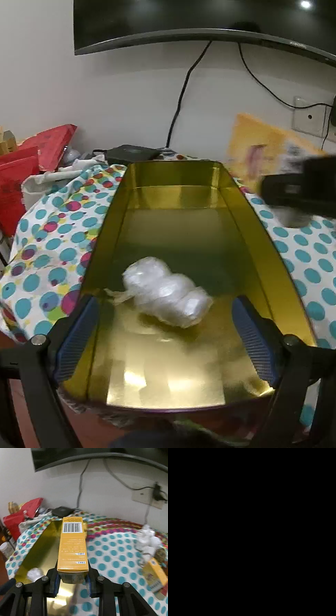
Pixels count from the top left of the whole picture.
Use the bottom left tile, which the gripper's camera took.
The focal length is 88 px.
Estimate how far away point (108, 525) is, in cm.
37.3
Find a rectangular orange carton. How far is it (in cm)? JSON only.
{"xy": [73, 548], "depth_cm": 9.8}
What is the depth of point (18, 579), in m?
0.184
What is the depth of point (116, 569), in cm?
21.4
